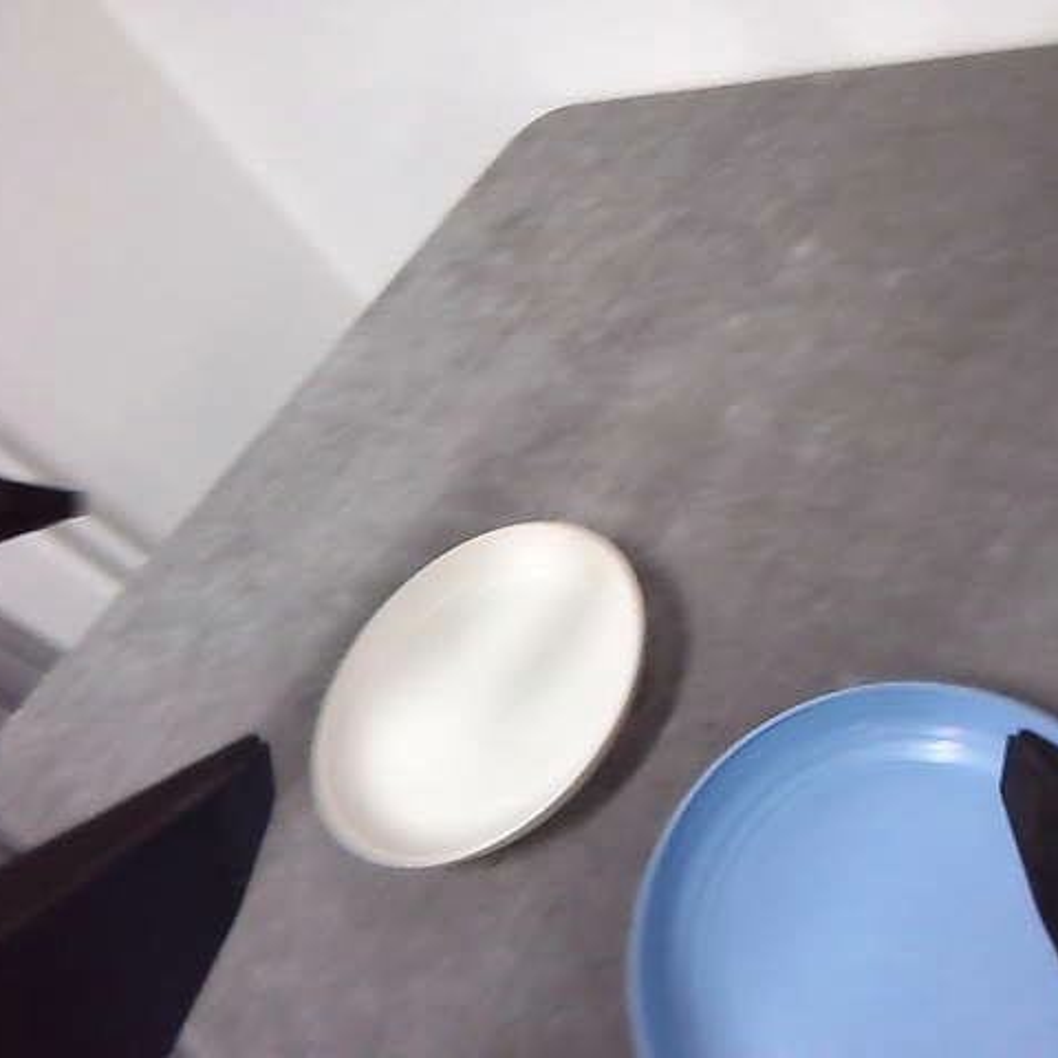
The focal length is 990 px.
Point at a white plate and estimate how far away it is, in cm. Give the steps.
Pixel: (483, 691)
Opposite edges: (338, 840), (623, 555)
Size in pixels = sqrt((623 - 338)^2 + (840 - 555)^2) = 403 px
Actual size ≈ 20.0 cm
Depth = focal length * actual size / size in pixels = 990 * 20.0 / 403 = 49.1 cm
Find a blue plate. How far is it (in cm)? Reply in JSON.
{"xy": [865, 880], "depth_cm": 37.8}
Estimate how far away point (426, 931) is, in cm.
46.5
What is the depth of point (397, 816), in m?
0.505
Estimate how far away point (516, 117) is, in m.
1.012
